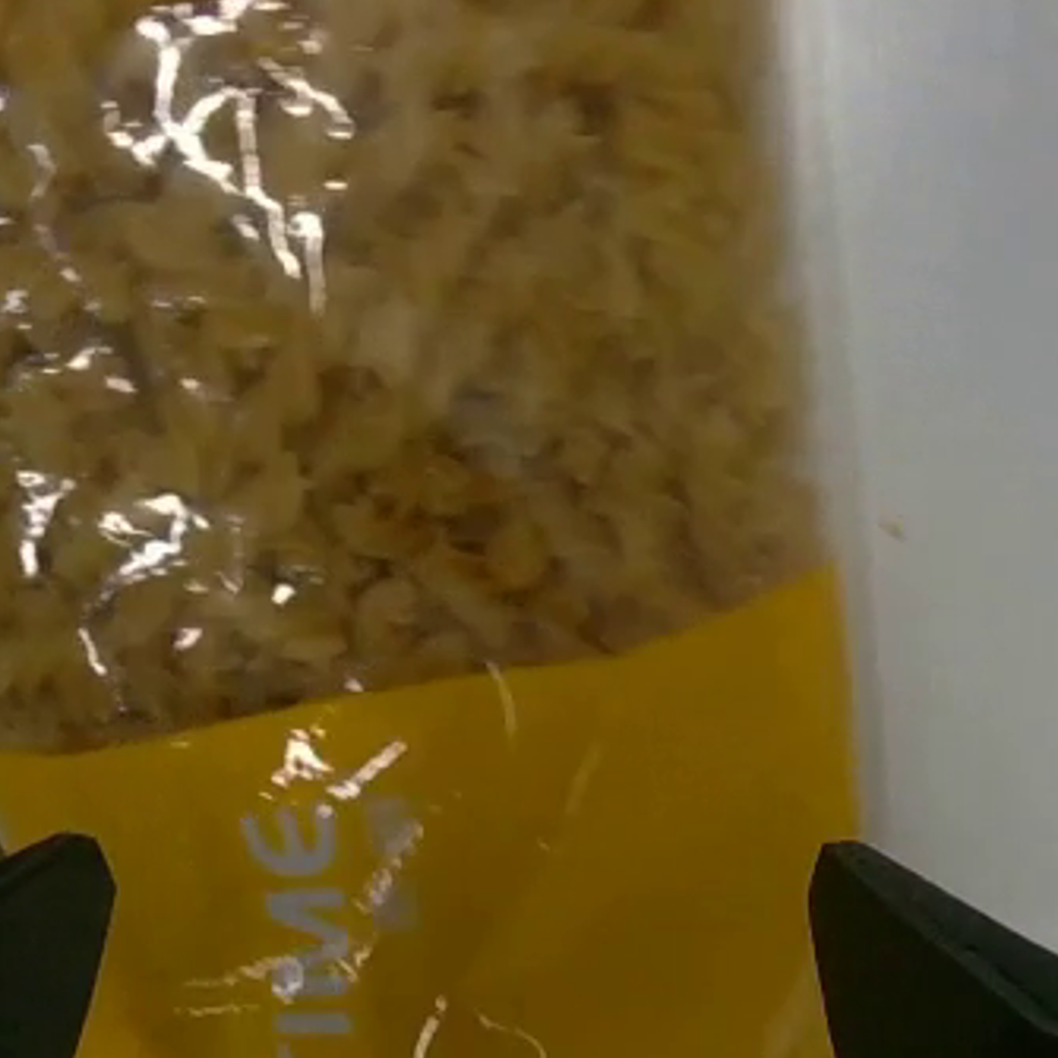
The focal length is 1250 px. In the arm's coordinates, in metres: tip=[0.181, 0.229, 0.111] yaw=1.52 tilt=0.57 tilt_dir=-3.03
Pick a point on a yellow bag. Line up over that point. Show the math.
Yellow bag: at (295, 336)
Spot straight below the gripper: (499, 733)
Error right in the image ~ -0.029 m
Error up in the image ~ 0.060 m
Image right, in the arm's axes = (cos(yaw), sin(yaw)) = (cos(1.52), sin(1.52)) = (0.051, 0.999)
Image up, in the arm's axes = (-sin(yaw), cos(yaw)) = (-0.999, 0.051)
Move = error right * image right + error up * image up = -0.029 * (0.051, 0.999) + 0.060 * (-0.999, 0.051) = (-0.061, -0.026) m
Target = tip + move = (0.181, 0.229) + (-0.061, -0.026) = (0.120, 0.203) m
Distance to move = sqrt((-0.061)**2 + (-0.026)**2) = 0.066 m
Lined up to begin with (within 0.02 m)? 0.066 >= 0.02, so no
